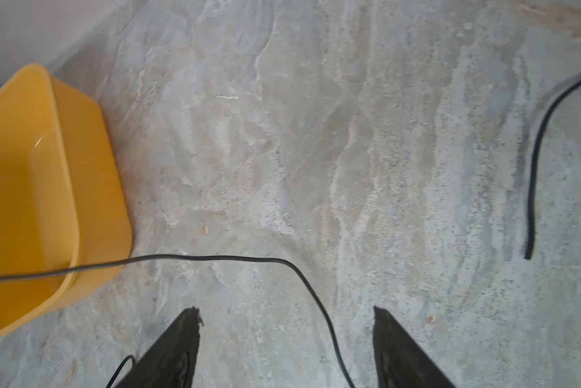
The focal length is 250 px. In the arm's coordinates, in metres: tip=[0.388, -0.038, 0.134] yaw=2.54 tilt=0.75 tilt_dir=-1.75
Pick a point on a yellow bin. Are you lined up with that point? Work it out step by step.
Yellow bin: at (46, 218)
Going straight down, the gripper lands at: (334, 276)
Offset right in the picture ~ -0.365 m
Offset up in the picture ~ 0.054 m
Picture right, in the arm's axes = (cos(yaw), sin(yaw)) = (cos(2.54), sin(2.54)) = (-0.824, 0.566)
Picture up, in the arm's axes = (-sin(yaw), cos(yaw)) = (-0.566, -0.824)
Move = offset right * picture right + offset up * picture up = -0.365 * (-0.824, 0.566) + 0.054 * (-0.566, -0.824) = (0.270, -0.251) m
Target = tip + move = (0.388, -0.038) + (0.270, -0.251) = (0.658, -0.289) m
Length of the move = sqrt(0.270**2 + (-0.251)**2) = 0.369 m
Lined up (within 0.02 m)? 0.369 >= 0.02, so no
